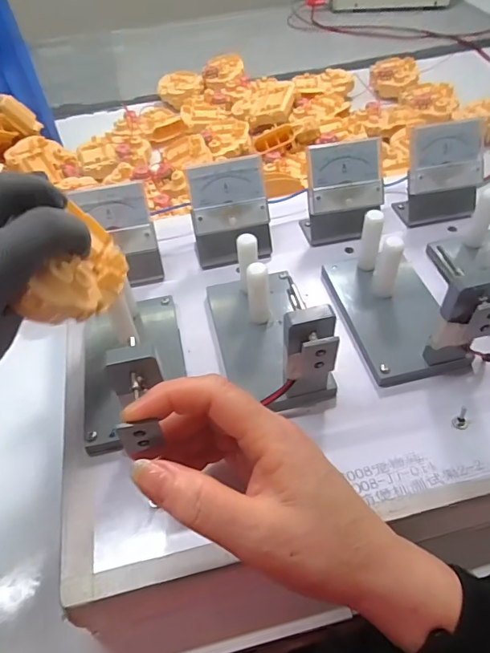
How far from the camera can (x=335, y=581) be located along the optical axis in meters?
0.192

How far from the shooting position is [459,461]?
275 mm

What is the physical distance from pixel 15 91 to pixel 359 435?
1.928 ft

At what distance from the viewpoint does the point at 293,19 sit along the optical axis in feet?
3.251

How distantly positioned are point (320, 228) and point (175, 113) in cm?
40.8

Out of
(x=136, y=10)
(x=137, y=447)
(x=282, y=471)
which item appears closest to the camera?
(x=282, y=471)

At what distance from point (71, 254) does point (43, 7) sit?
148.2 centimetres

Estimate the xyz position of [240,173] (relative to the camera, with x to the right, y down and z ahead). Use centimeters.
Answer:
(-0.4, -12.5, 37.2)

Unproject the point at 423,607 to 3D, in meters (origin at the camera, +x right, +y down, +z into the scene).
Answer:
(0.078, 0.123, 0.199)

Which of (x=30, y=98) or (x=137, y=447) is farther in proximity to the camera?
(x=30, y=98)

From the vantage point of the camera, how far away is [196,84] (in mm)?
739

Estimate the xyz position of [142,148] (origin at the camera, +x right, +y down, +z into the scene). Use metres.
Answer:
(-0.141, -0.245, 0.626)

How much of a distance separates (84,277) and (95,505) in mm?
135

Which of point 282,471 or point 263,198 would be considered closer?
point 282,471

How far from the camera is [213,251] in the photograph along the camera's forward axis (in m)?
0.393

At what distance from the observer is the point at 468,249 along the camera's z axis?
0.384 m

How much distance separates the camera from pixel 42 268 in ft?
0.762

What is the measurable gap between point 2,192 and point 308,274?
0.240 meters

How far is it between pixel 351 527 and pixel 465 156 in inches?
13.19

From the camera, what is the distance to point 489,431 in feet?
0.940

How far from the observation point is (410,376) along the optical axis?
1.011 feet

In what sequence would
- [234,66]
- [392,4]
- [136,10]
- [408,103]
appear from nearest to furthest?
1. [408,103]
2. [234,66]
3. [392,4]
4. [136,10]
